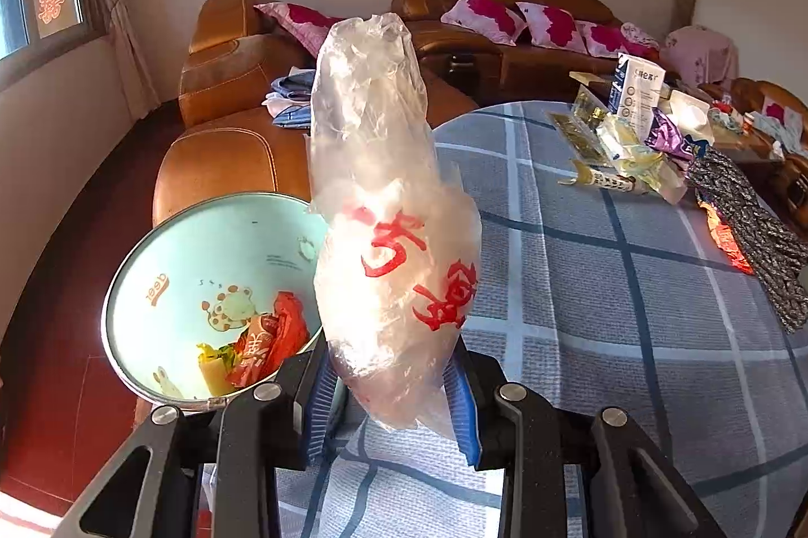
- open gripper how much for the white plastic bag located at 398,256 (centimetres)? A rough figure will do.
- I'd say 4 cm.
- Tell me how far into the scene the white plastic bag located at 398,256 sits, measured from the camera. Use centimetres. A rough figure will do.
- The depth is 9 cm.
